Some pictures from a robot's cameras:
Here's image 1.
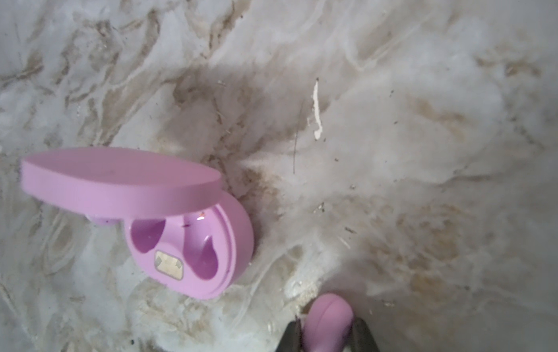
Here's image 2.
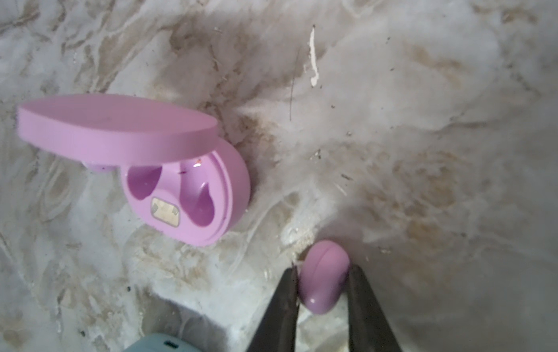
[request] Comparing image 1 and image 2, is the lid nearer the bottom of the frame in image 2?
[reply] No.
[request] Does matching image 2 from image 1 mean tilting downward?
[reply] Yes.
